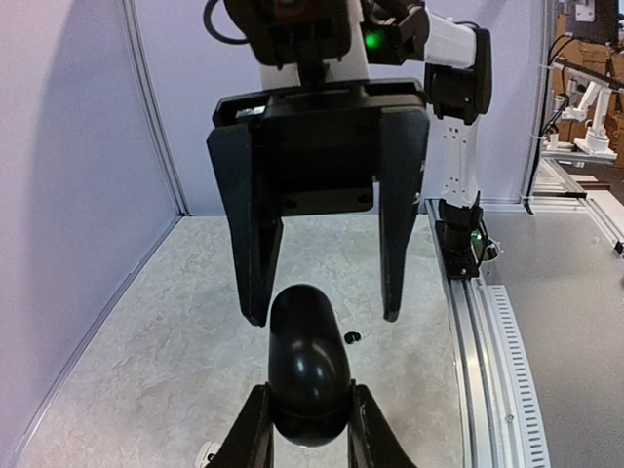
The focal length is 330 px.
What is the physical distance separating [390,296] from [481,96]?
41.4 centimetres

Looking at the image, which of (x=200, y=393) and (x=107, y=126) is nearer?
(x=200, y=393)

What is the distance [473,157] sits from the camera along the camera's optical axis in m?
0.502

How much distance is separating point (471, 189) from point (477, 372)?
1.027ft

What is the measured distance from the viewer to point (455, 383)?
0.431 metres

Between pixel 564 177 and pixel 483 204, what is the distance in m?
0.410

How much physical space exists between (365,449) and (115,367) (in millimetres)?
626

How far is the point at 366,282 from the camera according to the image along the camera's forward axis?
2.111 feet

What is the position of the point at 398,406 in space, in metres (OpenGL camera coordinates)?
(0.128, -0.255, -0.421)

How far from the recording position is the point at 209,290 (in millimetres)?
678

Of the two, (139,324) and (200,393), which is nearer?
(200,393)

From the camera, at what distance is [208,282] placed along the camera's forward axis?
697 millimetres

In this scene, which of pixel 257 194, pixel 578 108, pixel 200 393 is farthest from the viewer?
pixel 578 108

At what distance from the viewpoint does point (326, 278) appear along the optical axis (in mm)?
666

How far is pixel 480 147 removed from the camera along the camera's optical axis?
2.468 feet

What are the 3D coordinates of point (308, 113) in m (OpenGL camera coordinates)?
(0.000, 0.048, -0.133)

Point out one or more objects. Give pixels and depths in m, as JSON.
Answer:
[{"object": "black charging case", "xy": [304, 341], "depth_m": 0.092}]

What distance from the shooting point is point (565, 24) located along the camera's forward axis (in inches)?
20.10
